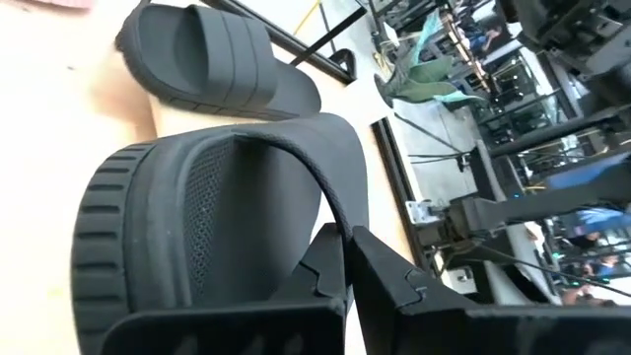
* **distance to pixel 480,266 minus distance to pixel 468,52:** -350.5 cm
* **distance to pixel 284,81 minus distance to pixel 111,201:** 29.1 cm
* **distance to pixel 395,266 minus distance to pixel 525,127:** -478.2 cm
